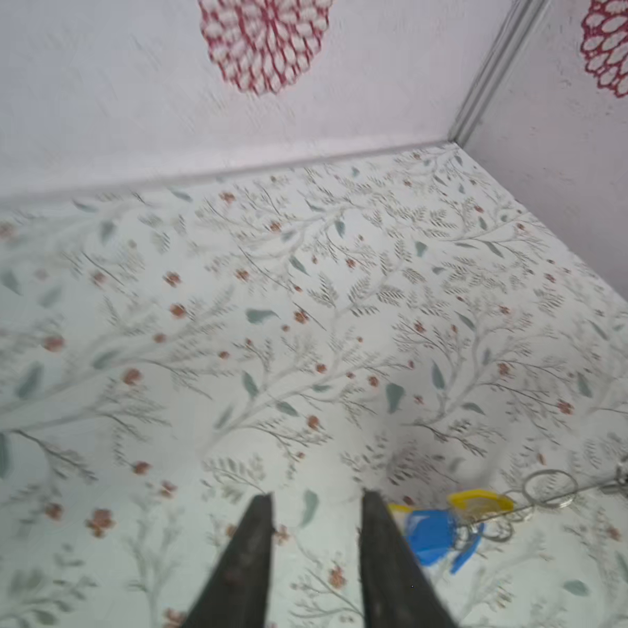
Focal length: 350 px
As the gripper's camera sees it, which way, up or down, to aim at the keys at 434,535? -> down
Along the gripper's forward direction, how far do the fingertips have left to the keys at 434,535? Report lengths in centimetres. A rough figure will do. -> 8
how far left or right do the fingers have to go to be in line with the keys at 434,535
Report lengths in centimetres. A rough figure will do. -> right 8
